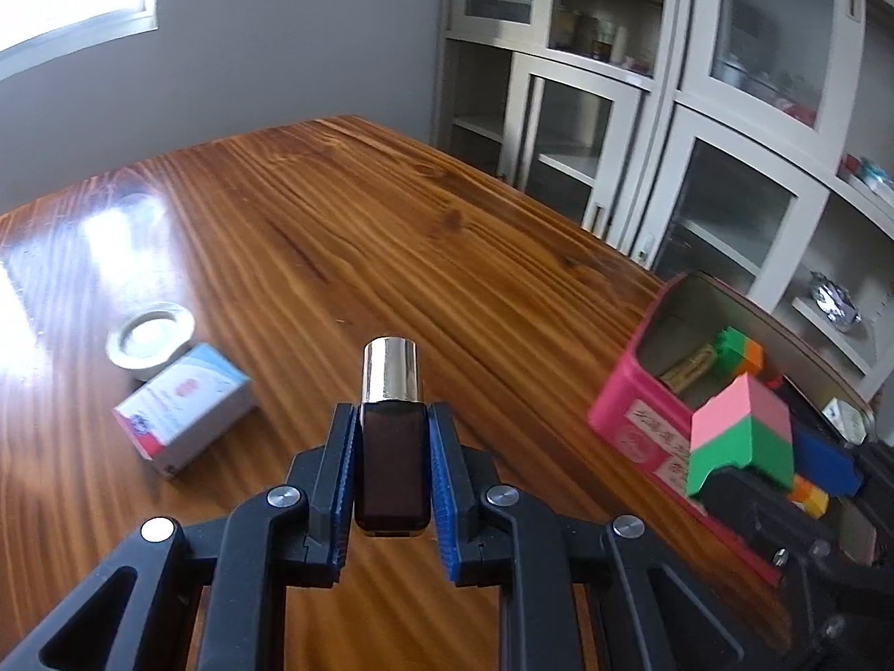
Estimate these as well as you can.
1. I need the width of the shiny metal cap.
~1.7 centimetres
2. Which is closer: the small dark bottle, the round lid?
The small dark bottle
3. The table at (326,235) is how far from the camera?
~39.5 centimetres
4. Which one is closer up, the shiny metal cap or the small box?
The shiny metal cap
5. Please tell me the depth of the tin as seen from the camera.
~20.0 centimetres
